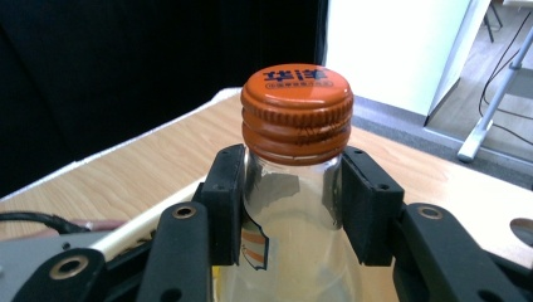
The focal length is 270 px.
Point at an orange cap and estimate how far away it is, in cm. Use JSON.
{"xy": [297, 96], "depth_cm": 7.1}
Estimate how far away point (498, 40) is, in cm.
302.9
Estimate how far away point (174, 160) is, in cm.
44.7
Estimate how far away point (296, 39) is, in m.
1.398
